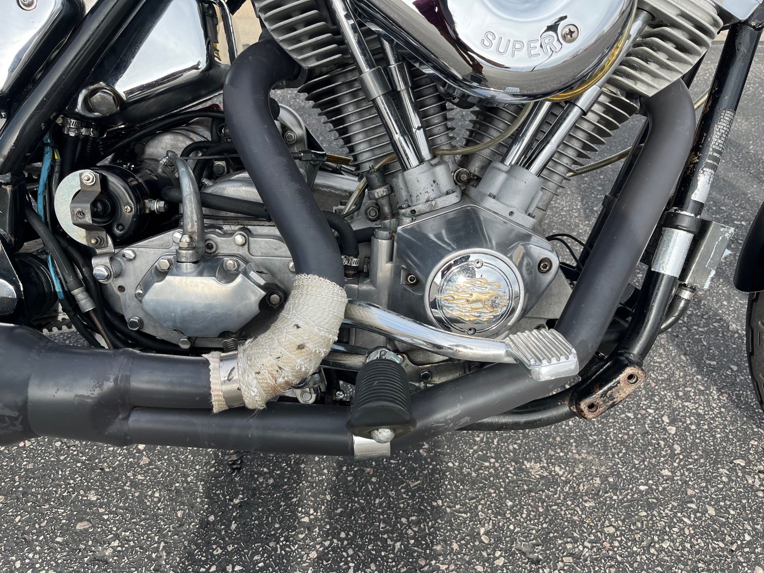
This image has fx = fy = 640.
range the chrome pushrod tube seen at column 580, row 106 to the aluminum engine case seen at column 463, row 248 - 160mm.
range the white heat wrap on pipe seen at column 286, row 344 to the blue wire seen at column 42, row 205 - 324mm.
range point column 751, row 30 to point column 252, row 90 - 462mm.
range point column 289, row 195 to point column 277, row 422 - 195mm.
